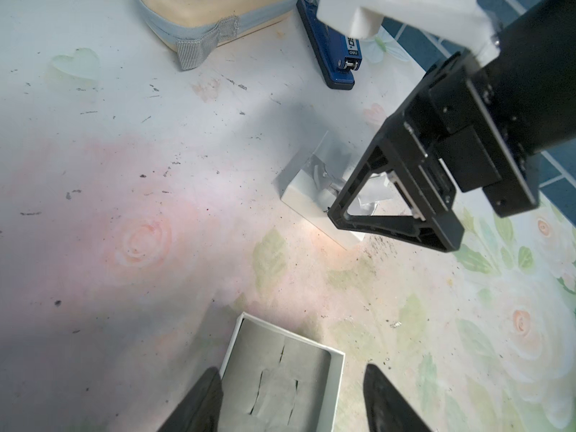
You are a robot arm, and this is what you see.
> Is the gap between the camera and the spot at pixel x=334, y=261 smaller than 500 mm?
yes
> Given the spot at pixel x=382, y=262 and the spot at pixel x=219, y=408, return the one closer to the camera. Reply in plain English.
Depth-wise, of the spot at pixel x=382, y=262 and the spot at pixel x=219, y=408, the nearer is the spot at pixel x=219, y=408.
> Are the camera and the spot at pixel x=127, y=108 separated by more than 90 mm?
yes
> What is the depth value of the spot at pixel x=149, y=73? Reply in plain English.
The picture puts the spot at pixel x=149, y=73 at a depth of 218 mm.
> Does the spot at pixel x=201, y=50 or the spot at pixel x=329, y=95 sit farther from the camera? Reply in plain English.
Of the spot at pixel x=201, y=50 and the spot at pixel x=329, y=95, the one sitting further away is the spot at pixel x=329, y=95.
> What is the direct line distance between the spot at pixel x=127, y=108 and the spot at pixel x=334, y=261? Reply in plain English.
The distance separating the spot at pixel x=127, y=108 and the spot at pixel x=334, y=261 is roughly 203 mm.
